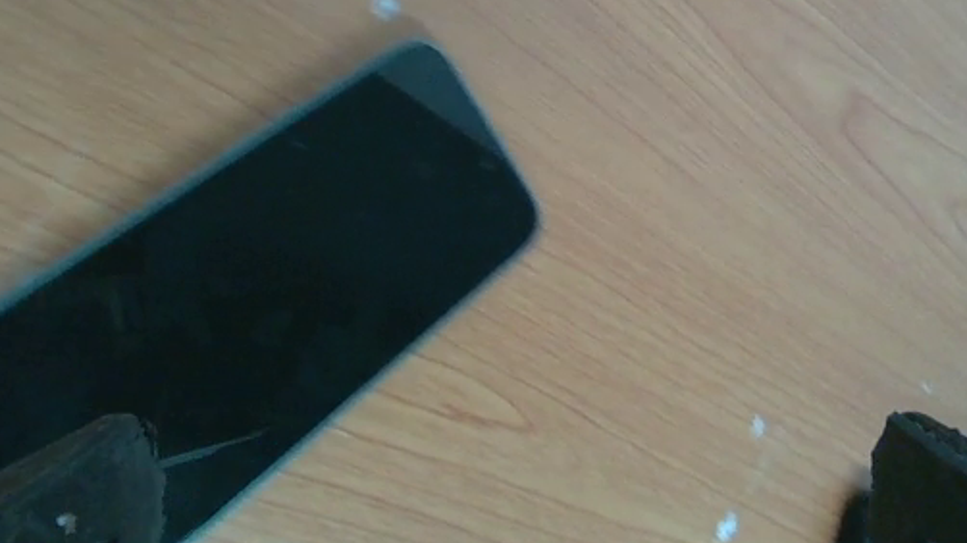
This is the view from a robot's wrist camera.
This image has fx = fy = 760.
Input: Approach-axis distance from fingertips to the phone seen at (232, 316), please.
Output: Around 80 millimeters to go.
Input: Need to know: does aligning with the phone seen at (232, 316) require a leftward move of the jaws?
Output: yes
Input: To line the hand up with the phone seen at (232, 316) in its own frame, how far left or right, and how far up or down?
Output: Move 68 millimeters left and 34 millimeters down.
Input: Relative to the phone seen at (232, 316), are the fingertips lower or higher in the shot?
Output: In the shot, the fingertips appear lower than the phone seen at (232, 316).
